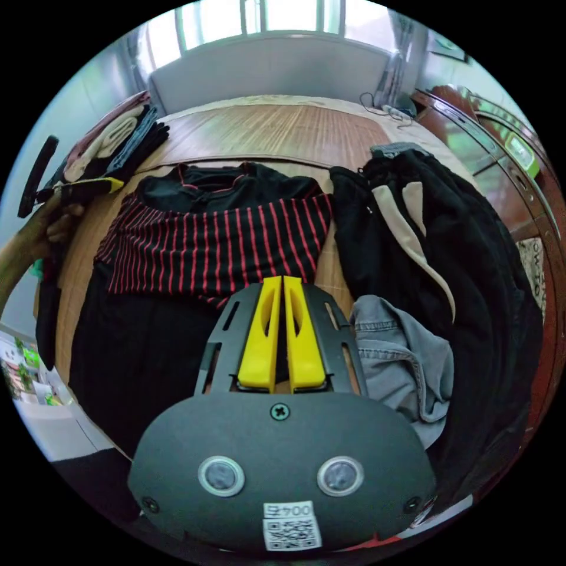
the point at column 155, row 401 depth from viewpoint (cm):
15.3
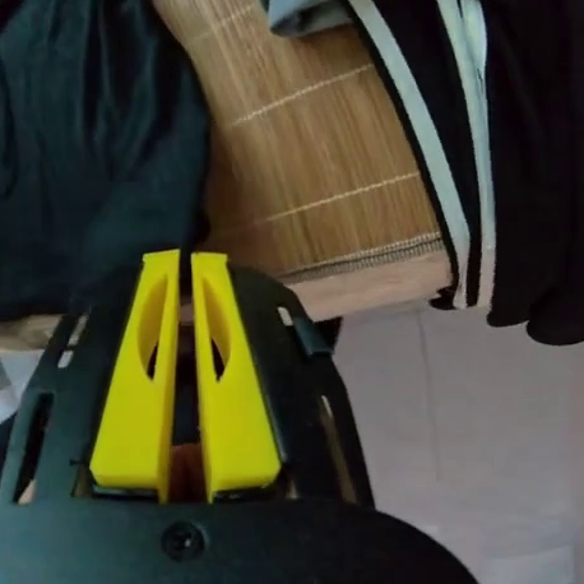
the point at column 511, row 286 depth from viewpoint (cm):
20.6
